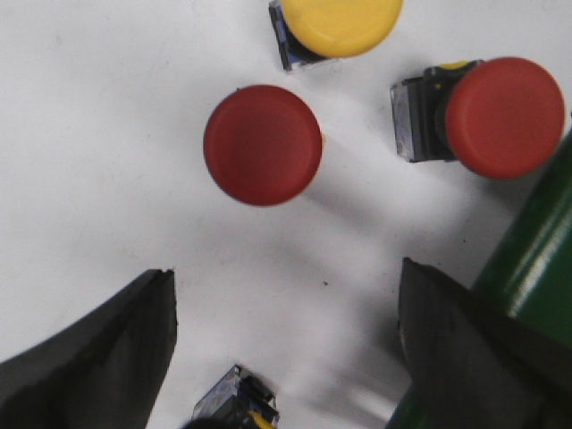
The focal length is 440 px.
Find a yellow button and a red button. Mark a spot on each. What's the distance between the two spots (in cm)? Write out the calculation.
Yellow button: at (336, 29), depth: about 13.5 cm
Red button: at (505, 113), depth: about 14.1 cm
Offset in the image plane: about 6.0 cm
Depth offset = 14.1 - 13.5 = 0.6 cm
Distance = sqrt(offset in the image plane^2 + depth offset^2) = sqrt(6.0^2 + 0.6^2) = 6.0 cm
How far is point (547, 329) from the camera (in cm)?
16.0
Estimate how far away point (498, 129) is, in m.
0.14
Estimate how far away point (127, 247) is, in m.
0.22
